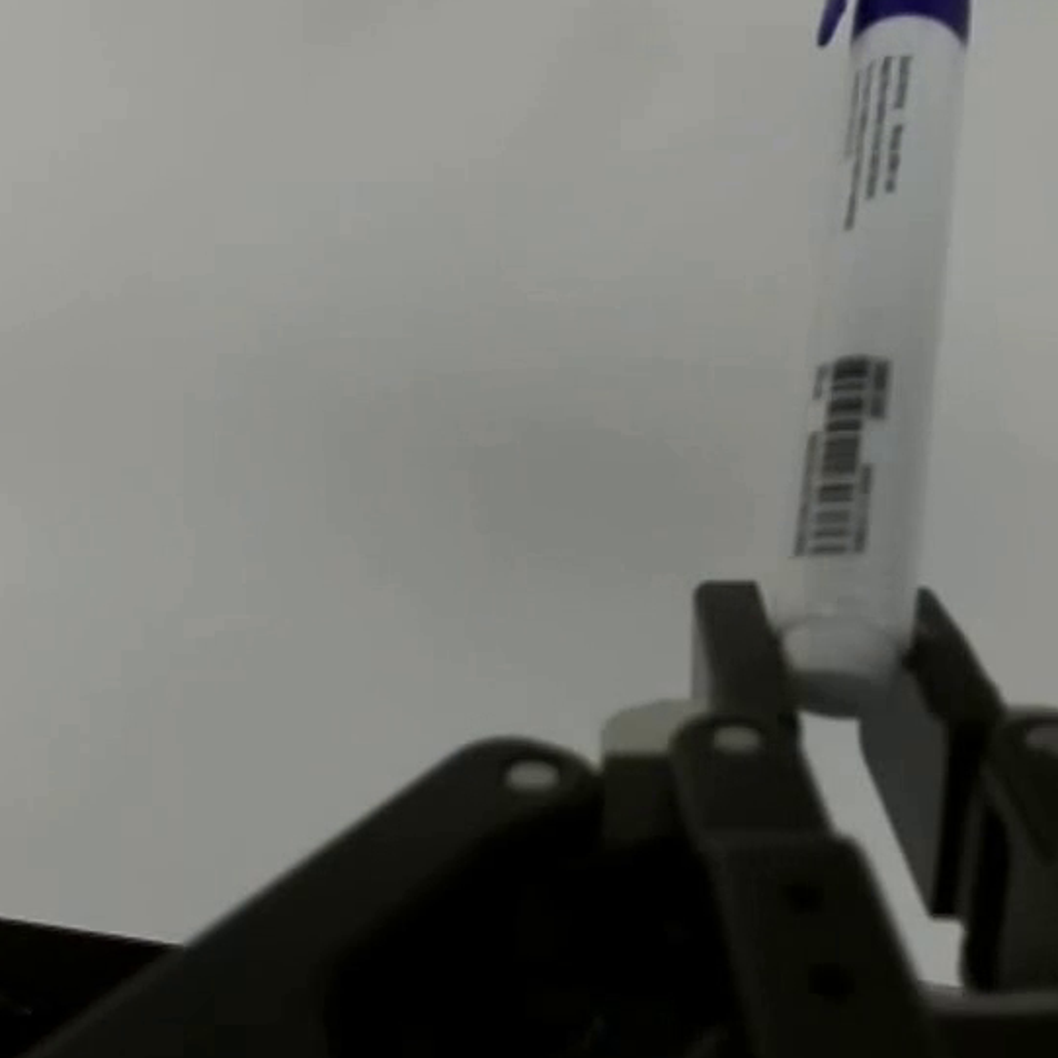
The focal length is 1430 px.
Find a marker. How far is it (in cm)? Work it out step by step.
Location: (840, 584)
Endpoints: (826, 272), (944, 283)
Size in the image = sqrt((944 - 826)^2 + (283 - 272)^2) = 119 px
Physical size: about 1.4 cm
Depth = focal length * physical size / size in the image = 1430 * 1.4 / 119 = 16.8 cm
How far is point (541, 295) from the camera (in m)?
0.354
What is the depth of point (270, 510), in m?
0.381
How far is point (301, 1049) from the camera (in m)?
0.091
